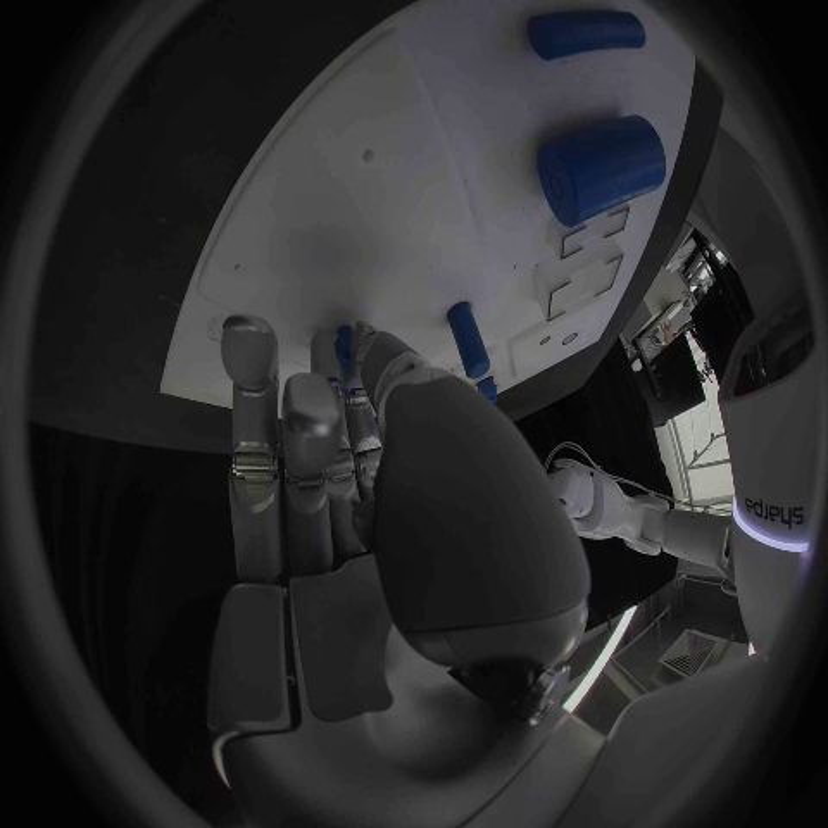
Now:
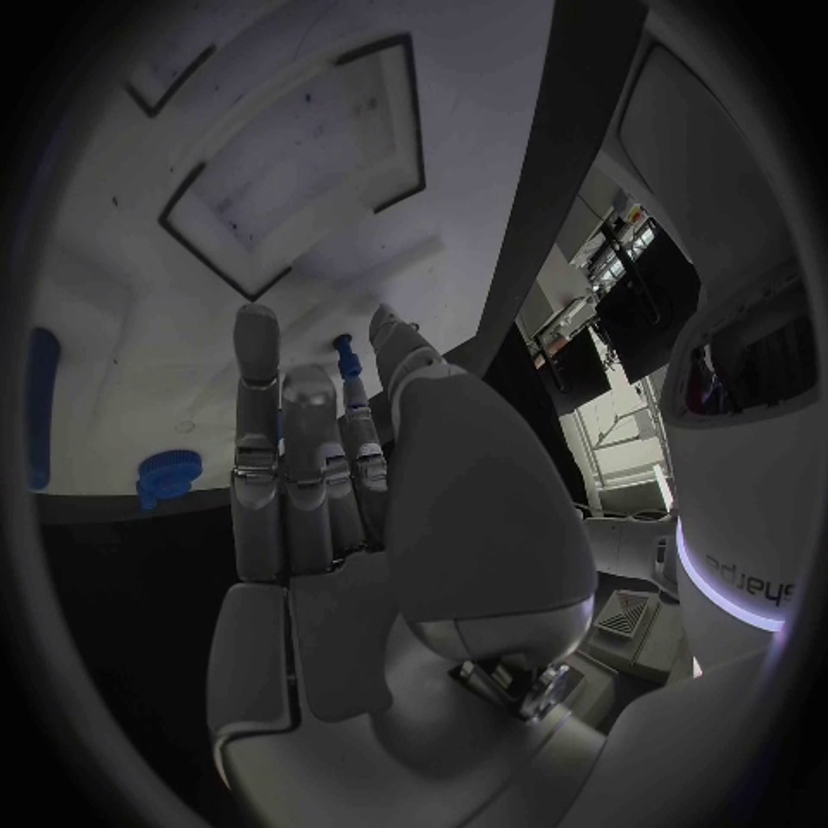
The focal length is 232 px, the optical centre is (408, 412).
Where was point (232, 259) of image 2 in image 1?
[554, 307]
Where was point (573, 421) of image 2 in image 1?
[668, 433]
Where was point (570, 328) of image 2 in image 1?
[668, 332]
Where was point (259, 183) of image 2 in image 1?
[573, 287]
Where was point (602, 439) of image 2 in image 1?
[696, 458]
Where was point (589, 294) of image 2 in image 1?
[685, 297]
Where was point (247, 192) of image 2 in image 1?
[570, 289]
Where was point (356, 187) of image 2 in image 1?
[592, 289]
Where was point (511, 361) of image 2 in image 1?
[610, 364]
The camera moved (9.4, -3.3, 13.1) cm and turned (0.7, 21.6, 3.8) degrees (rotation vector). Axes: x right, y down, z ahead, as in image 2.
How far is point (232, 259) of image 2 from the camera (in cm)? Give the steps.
In image 1: (554, 307)
Lens distortion: too large to triangulate
Depth by eye ≈ 4.9 cm
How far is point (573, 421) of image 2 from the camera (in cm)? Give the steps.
In image 1: (668, 433)
Lens distortion: too large to triangulate
Depth by eye ≈ 288.6 cm
